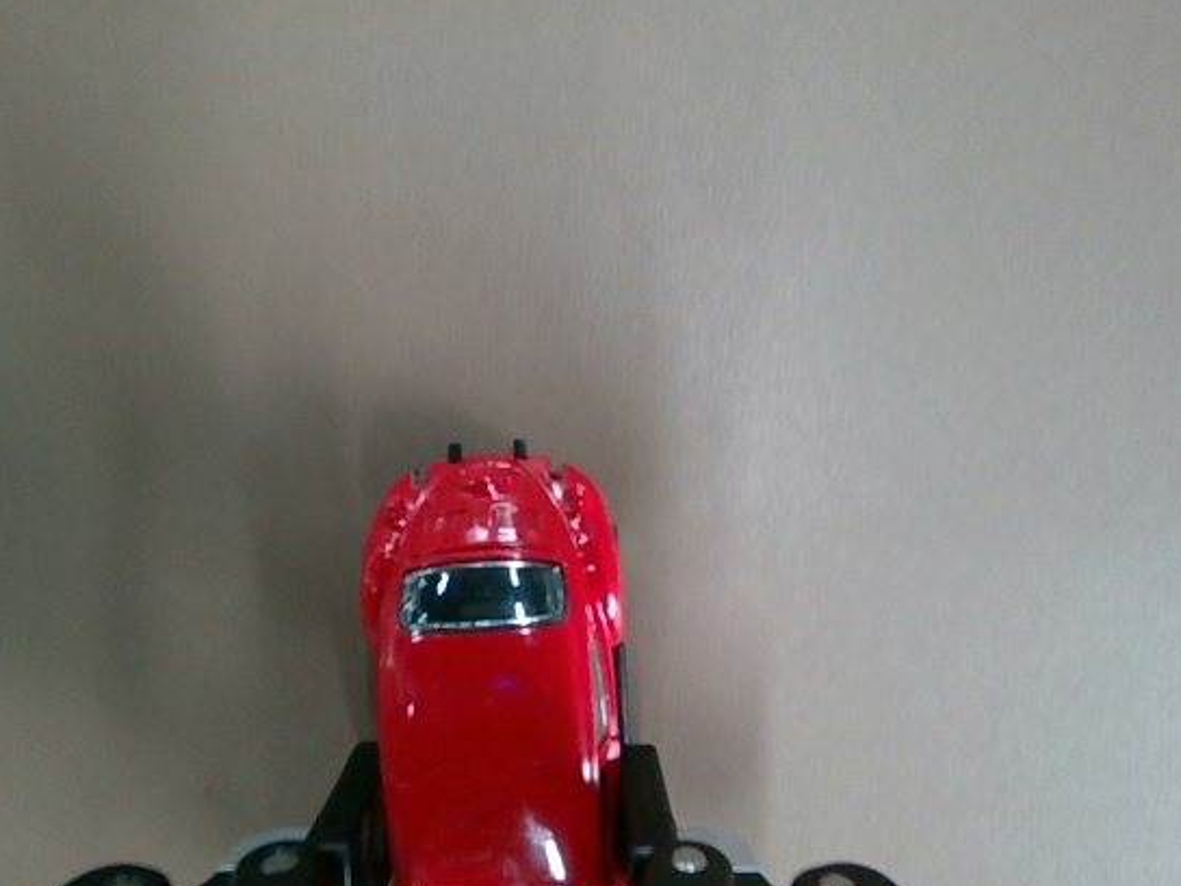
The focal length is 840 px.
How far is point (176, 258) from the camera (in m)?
0.154
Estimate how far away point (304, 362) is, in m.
0.154
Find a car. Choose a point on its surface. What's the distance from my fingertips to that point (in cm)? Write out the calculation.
Where the fingertips would meet: at (504, 790), depth ≈ 16.4 cm
Car: at (490, 555), depth ≈ 12.7 cm
Ahead = object depth − fingertip depth = 12.7 − 16.4 = -3.7 cm
Right of the fingertips ≈ 0.0 cm
Down from the fingertips ≈ -5.0 cm
Distance = √(ahead² + right² + down²) = √((-3.7)² + 0.0² + (-5.0)²) = 6.2 cm
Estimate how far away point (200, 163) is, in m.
0.153
